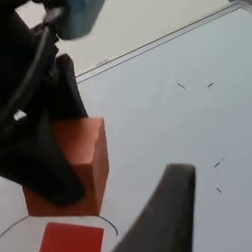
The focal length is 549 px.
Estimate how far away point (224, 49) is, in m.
0.82
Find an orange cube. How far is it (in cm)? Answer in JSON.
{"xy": [84, 171], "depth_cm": 37.3}
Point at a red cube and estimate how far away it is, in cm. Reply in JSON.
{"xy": [70, 242], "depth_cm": 45.5}
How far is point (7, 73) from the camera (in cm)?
33.4
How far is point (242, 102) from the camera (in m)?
0.73
